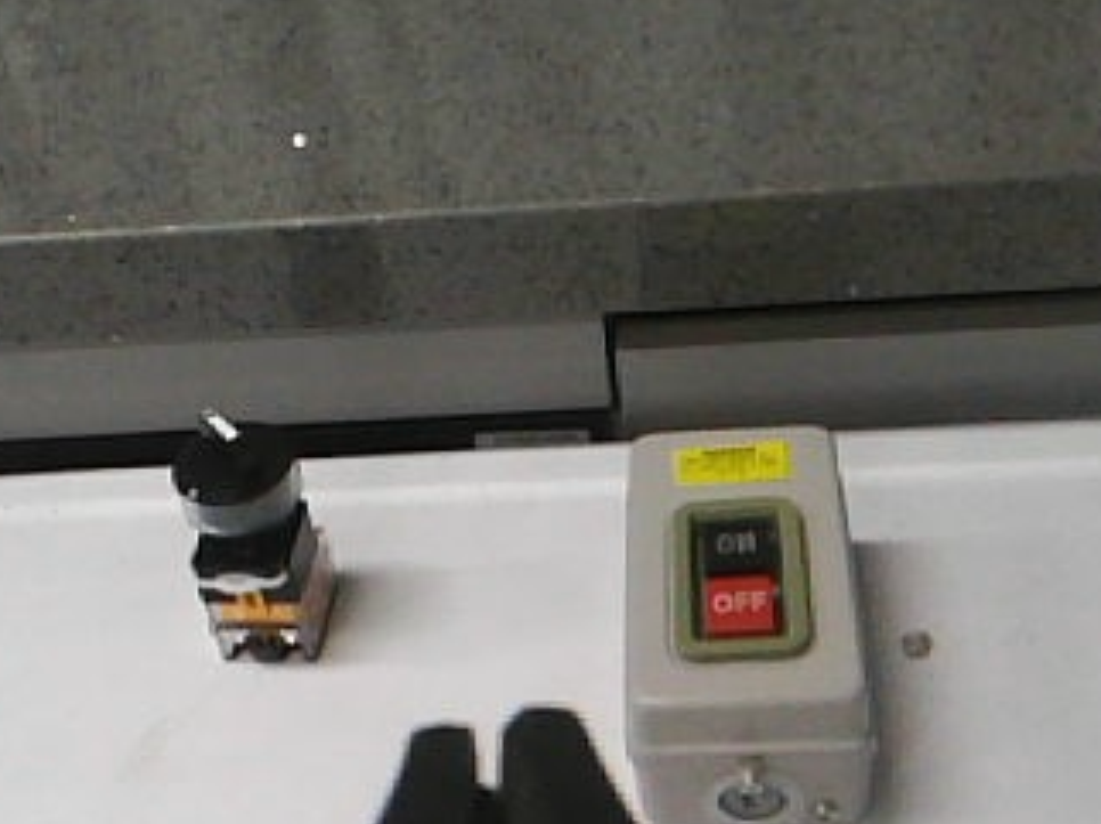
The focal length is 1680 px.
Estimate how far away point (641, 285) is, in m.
0.505
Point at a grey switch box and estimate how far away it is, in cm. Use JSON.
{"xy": [750, 733], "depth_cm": 40.1}
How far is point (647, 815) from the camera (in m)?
0.429
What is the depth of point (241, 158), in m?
0.538
